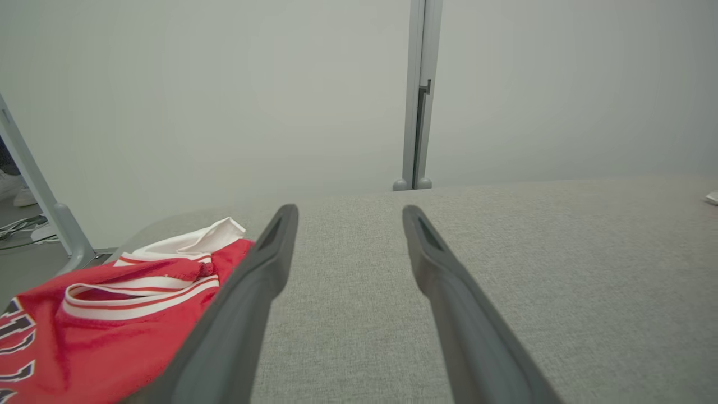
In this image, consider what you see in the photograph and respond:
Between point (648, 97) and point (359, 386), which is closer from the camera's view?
point (359, 386)

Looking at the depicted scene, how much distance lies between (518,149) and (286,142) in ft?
2.05

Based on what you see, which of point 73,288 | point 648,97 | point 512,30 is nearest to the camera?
point 73,288

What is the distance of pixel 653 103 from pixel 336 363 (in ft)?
3.37

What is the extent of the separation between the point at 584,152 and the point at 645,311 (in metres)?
0.71

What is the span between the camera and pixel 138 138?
2.195ft

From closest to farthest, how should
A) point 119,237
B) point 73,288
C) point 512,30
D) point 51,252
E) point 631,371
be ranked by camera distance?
point 631,371, point 73,288, point 512,30, point 119,237, point 51,252

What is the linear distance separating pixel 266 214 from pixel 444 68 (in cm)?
52.2

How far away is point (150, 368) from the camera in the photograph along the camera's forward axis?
0.568 ft

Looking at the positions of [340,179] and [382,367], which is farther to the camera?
[340,179]

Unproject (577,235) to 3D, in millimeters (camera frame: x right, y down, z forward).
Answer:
(256, 49, 312)

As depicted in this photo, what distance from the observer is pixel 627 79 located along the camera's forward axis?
2.188ft

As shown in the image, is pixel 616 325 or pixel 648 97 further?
pixel 648 97

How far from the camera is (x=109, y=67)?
1.936 feet

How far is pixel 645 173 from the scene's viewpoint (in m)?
0.80

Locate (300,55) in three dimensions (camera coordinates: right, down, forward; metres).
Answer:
(-0.127, -0.310, 0.608)

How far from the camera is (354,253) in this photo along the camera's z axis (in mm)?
306

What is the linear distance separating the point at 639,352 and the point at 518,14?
2.197 ft

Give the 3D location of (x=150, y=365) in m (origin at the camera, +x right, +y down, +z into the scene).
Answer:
(-0.138, 0.114, 0.175)

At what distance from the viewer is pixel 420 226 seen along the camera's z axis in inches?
3.71

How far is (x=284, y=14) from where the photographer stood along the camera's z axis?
1.869 ft

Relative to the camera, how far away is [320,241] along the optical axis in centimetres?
33.2

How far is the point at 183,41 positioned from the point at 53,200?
597 mm
